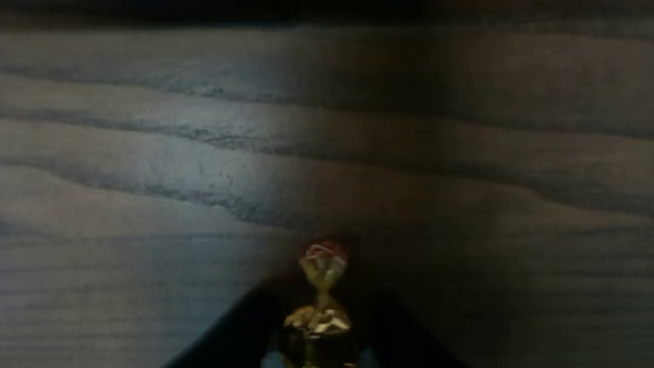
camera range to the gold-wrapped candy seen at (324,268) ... 9.1 cm
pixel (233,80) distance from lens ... 9.0 cm
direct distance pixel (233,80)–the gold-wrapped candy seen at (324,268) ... 5.7 cm
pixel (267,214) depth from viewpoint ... 9.5 cm
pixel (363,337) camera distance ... 9.8 cm
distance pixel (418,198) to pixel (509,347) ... 5.4 cm
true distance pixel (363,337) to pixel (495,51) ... 8.8 cm
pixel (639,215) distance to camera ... 9.5 cm
